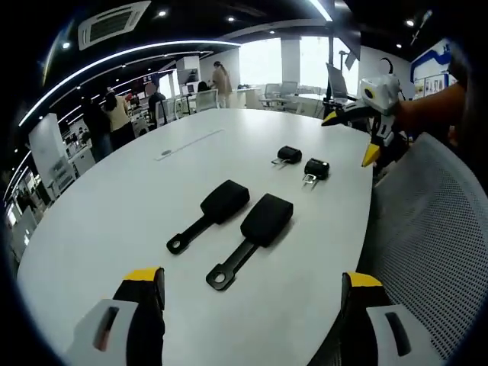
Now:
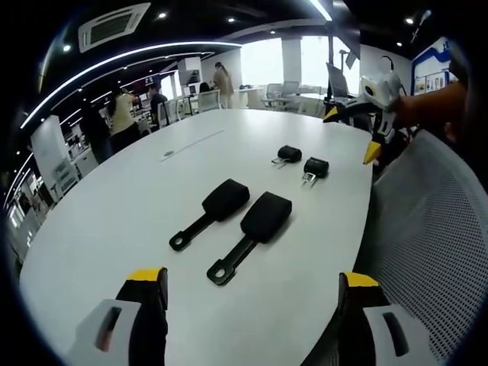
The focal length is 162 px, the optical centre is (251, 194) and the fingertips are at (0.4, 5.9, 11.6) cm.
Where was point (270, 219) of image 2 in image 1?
[270, 222]
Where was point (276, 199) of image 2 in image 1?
[277, 201]
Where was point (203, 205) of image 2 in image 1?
[202, 207]
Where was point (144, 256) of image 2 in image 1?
[141, 257]
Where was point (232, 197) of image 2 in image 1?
[232, 198]
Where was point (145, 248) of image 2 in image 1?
[142, 250]
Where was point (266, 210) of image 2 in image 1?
[267, 212]
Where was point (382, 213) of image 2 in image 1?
[381, 216]
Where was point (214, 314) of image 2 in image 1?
[214, 319]
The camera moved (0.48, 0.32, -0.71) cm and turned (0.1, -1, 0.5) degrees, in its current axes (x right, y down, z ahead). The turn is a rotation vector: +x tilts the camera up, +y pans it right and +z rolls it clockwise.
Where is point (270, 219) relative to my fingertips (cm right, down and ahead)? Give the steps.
Match in image 1: (270, 222)
Lens distortion: small
Without the rotation = (270, 222) rotated by (-0.1, 1, -0.5) degrees = (273, 222)
Parallax in x = 273 - 270 = 3 px, too small to triangulate
Depth ~ 21.8 cm
Right of the camera = (x - centre x) * depth / focal length = (270 - 251) * 21.8 / 162 = 2.6 cm
Down from the camera = (y - centre y) * depth / focal length = (219 - 194) * 21.8 / 162 = 3.4 cm
From the fingertips = (right, down, depth) - fingertips = (2.6, 3.4, 21.8) - (0.4, 5.9, 11.6) = (2.2, -2.5, 10.2) cm
Would closing now pinch that exact spot? no
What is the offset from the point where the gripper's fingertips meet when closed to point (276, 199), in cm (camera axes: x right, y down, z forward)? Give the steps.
Match in image 1: (277, 201)
Lens distortion: small
Without the rotation = (277, 201) rotated by (-0.1, 1, -0.5) degrees = (280, 201)
Parallax in x = 280 - 276 = 4 px, too small to triangulate
Depth ~ 24.0 cm
Right of the camera = (x - centre x) * depth / focal length = (276 - 251) * 24.0 / 162 = 3.7 cm
Down from the camera = (y - centre y) * depth / focal length = (199 - 194) * 24.0 / 162 = 0.7 cm
From the fingertips = (right, down, depth) - fingertips = (3.7, 0.7, 24.0) - (0.4, 5.9, 11.6) = (3.3, -5.2, 12.4) cm
Would closing now pinch that exact spot? no
